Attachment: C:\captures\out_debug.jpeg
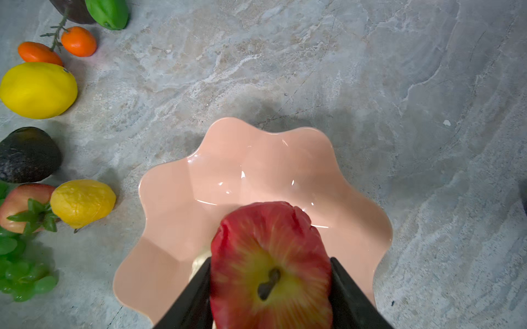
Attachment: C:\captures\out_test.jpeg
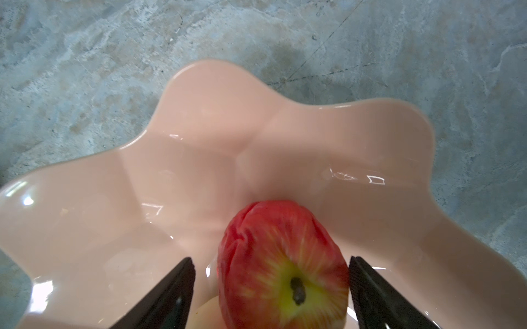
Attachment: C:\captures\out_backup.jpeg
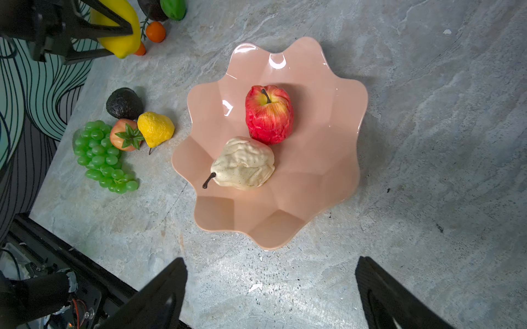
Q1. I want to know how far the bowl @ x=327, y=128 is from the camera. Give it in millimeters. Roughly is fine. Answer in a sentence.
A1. As far as I can tell, the bowl @ x=327, y=128 is 242mm from the camera.

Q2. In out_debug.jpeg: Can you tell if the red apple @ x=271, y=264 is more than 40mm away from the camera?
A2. yep

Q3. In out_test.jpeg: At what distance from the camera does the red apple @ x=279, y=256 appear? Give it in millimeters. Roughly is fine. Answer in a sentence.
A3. The red apple @ x=279, y=256 lies at roughly 76mm from the camera.

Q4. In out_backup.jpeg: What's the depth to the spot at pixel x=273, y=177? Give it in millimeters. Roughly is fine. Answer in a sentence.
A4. Relative to the camera, the spot at pixel x=273, y=177 sits at a depth of 267mm.

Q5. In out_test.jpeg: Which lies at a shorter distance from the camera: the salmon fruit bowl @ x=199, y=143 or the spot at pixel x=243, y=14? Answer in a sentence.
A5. Between the salmon fruit bowl @ x=199, y=143 and the spot at pixel x=243, y=14, the one that comes first in depth is the salmon fruit bowl @ x=199, y=143.

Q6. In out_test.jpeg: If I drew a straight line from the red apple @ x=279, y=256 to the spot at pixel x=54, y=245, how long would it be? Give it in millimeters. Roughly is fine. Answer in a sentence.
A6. From the red apple @ x=279, y=256 to the spot at pixel x=54, y=245 it is 110mm.

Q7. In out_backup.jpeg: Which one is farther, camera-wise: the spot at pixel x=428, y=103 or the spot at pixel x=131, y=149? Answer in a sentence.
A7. Between the spot at pixel x=428, y=103 and the spot at pixel x=131, y=149, the one lying at greater depth is the spot at pixel x=131, y=149.

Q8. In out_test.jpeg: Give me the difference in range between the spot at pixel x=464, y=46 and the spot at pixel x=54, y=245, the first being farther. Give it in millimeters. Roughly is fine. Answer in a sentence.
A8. The depth offset of the spot at pixel x=464, y=46 relative to the spot at pixel x=54, y=245 is 66mm.

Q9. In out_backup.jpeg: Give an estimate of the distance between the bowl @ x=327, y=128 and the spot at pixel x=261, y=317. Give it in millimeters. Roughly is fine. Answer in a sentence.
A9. Taking depth into account, the bowl @ x=327, y=128 and the spot at pixel x=261, y=317 are 245mm apart.

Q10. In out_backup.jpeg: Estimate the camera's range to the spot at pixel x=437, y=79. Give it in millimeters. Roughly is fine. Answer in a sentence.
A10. The distance between the lens and the spot at pixel x=437, y=79 is 235mm.

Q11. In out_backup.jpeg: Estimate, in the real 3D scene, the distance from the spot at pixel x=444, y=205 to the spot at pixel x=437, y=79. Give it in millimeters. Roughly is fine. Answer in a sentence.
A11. The vector from the spot at pixel x=444, y=205 to the spot at pixel x=437, y=79 has a length of 147mm.

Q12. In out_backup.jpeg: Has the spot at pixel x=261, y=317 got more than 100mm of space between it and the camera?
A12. yep

